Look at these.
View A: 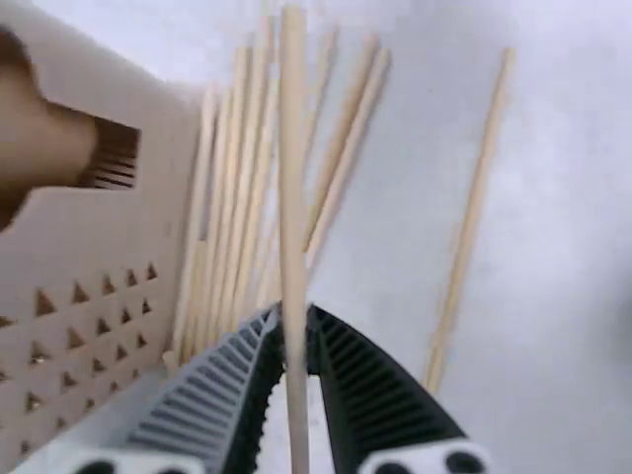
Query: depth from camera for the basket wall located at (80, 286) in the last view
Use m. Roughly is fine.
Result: 0.16 m
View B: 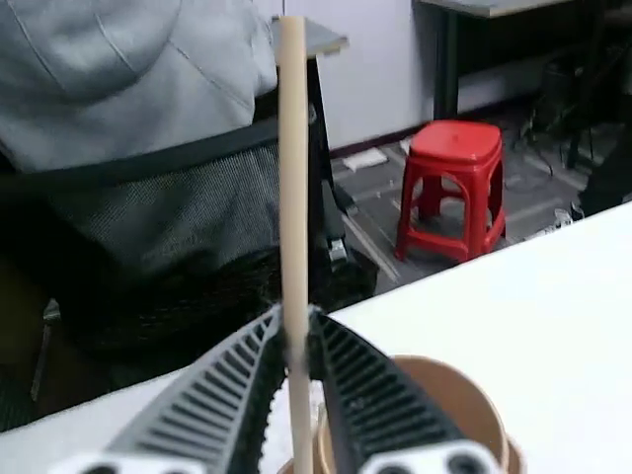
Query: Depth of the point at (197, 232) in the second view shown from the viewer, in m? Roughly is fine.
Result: 0.64 m
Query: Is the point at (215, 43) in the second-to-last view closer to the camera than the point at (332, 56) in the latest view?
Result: Yes
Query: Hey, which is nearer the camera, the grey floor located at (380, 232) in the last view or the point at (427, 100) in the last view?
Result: The grey floor located at (380, 232) in the last view
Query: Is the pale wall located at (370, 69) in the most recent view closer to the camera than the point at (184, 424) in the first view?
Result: No
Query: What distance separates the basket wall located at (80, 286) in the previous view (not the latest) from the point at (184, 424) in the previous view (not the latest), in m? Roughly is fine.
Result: 0.10 m
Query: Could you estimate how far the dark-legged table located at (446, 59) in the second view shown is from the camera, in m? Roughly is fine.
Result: 2.04 m
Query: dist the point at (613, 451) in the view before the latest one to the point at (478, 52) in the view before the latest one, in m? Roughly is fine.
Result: 0.19 m
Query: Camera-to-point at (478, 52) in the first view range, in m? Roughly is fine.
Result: 0.20 m
